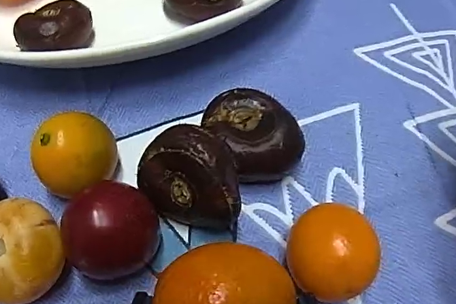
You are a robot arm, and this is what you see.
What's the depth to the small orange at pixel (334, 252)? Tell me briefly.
13.5 centimeters.

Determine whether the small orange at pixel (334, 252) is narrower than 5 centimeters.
yes

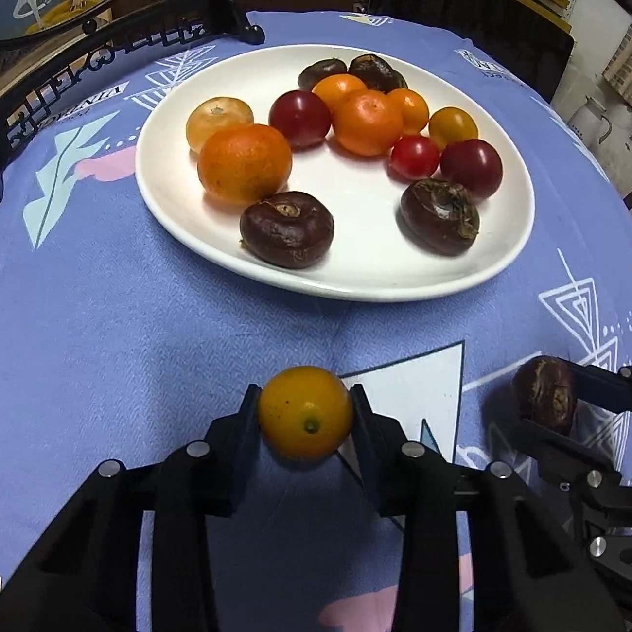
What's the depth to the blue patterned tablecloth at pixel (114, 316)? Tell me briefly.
13.6 centimeters.

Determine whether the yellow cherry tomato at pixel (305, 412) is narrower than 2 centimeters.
no

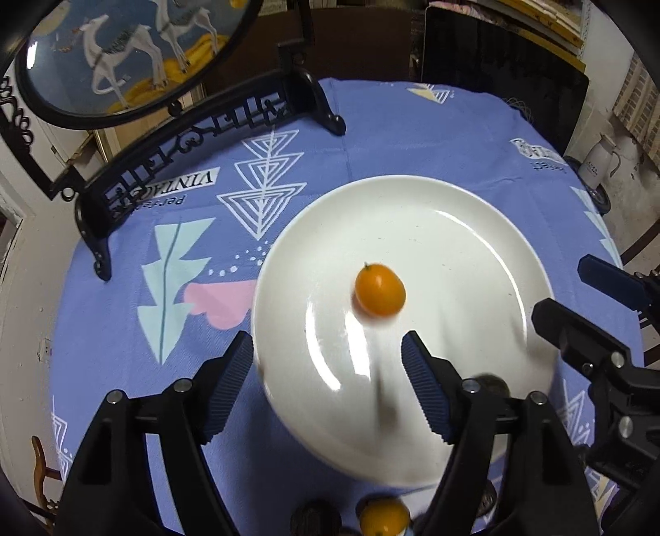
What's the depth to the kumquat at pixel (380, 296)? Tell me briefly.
16.6 centimeters.

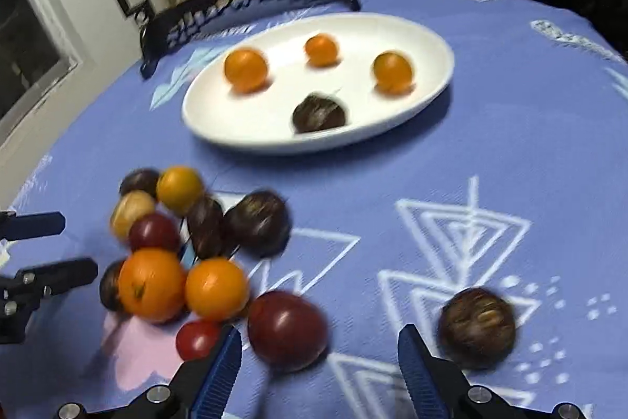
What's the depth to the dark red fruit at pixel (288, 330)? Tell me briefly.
13.7 centimeters.

